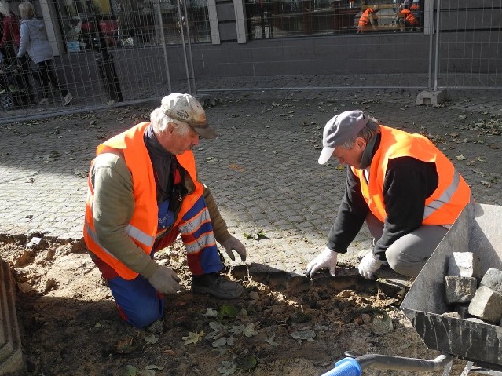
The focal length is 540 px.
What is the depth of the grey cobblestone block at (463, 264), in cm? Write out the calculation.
Edges: (447, 264), (476, 264)
Real size ≈ 15.0 cm
Apparent size = 476 − 447 = 29 px
Distance from the camera = focal length × real size ÷ apparent size = 540 × 15.0 ÷ 29 = 279.3 cm
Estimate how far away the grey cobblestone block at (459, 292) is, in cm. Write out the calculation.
Edges: (445, 289), (476, 289)
Real size ≈ 16.0 cm
Apparent size = 476 − 445 = 31 px
Distance from the camera = focal length × real size ÷ apparent size = 540 × 16.0 ÷ 31 = 278.7 cm
